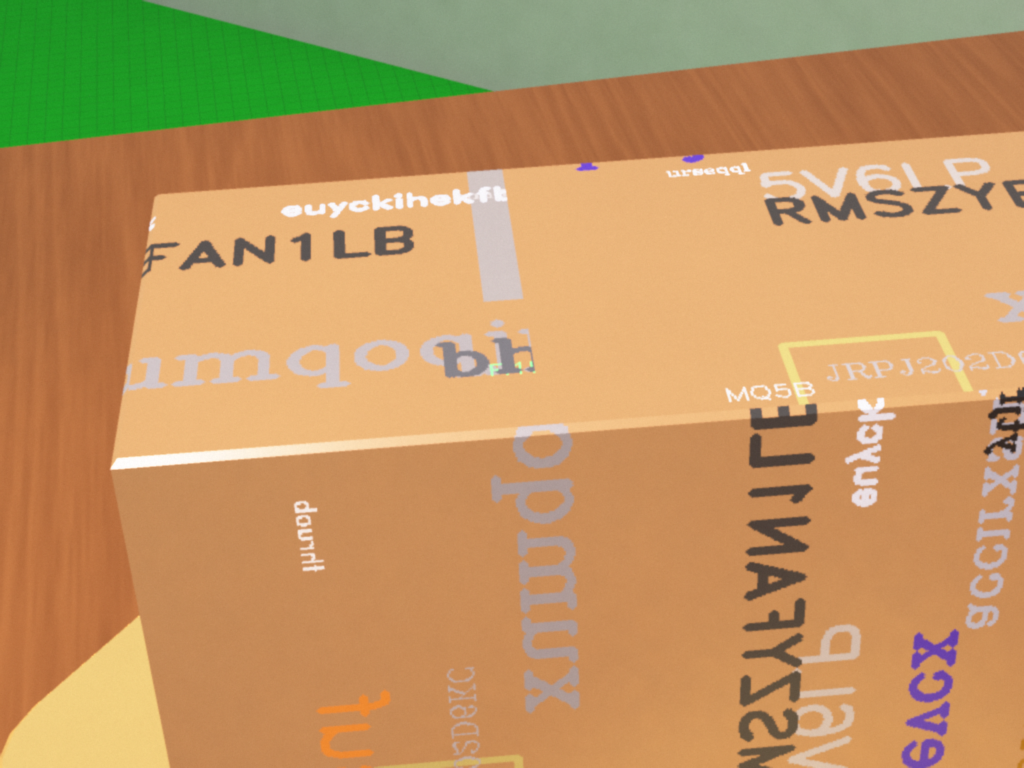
estimated depth of the spot at pixel (661, 285): 23 centimeters
the spot at pixel (661, 285) to the spot at pixel (491, 258) straight line: 2 centimeters
the spot at pixel (430, 207) to the spot at pixel (700, 535) dist: 6 centimeters
the spot at pixel (1007, 154) depth: 26 centimeters
